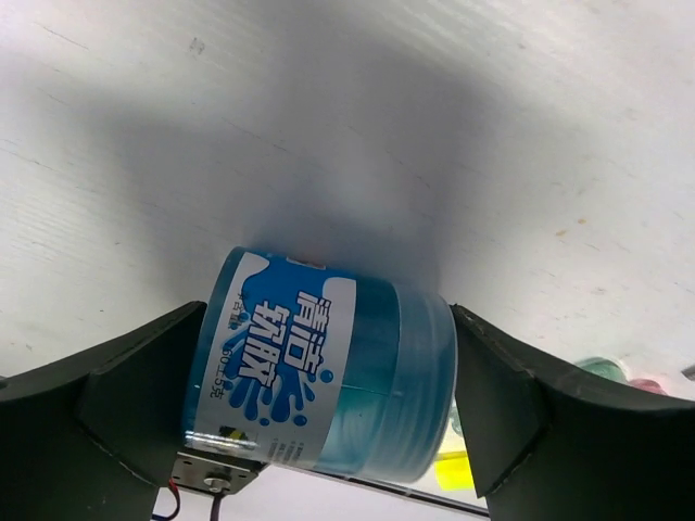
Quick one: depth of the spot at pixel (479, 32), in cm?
9.7 cm.
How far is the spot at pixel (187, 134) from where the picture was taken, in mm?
122 mm.
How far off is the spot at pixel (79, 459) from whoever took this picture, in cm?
7.9 cm.
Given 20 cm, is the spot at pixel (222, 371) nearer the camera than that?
Yes.
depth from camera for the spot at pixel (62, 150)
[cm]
13.0 cm.
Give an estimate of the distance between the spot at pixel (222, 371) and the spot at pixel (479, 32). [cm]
10.0 cm.
